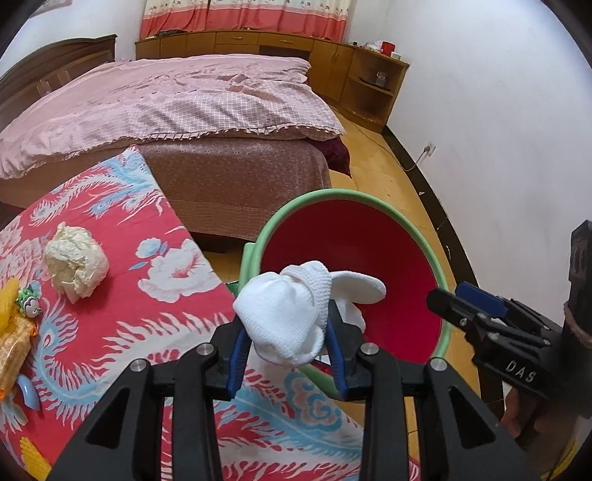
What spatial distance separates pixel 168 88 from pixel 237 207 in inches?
25.24

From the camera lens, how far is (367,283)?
0.127 metres

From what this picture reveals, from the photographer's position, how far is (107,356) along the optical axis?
114 mm

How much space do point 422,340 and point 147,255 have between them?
31.6 centimetres

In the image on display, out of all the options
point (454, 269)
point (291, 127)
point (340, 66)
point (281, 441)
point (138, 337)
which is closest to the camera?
point (281, 441)

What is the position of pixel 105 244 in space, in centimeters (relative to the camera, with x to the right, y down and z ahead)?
(-18.9, 0.2, 17.4)

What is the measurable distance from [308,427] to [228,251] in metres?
0.714

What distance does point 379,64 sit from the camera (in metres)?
1.736

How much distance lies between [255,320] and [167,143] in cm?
59.6

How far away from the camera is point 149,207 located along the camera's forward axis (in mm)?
214

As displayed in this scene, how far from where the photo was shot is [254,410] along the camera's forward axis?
11.9cm

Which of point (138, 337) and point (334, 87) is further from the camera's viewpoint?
point (334, 87)

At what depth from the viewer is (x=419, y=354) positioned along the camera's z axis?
21.9 cm

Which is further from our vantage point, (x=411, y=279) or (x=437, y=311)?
(x=411, y=279)

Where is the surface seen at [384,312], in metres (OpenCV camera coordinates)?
(0.147, 0.119, 0.353)

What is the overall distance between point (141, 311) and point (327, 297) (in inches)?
5.62

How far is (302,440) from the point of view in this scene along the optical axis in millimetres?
109

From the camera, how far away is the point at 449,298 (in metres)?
0.135

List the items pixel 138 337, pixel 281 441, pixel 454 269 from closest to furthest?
pixel 281 441 → pixel 138 337 → pixel 454 269

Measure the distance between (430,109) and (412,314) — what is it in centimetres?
165.9

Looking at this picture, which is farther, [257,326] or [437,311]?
[437,311]

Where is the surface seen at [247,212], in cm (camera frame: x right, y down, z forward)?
(-13.5, -7.9, 63.9)

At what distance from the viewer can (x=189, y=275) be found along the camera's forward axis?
6.87 inches
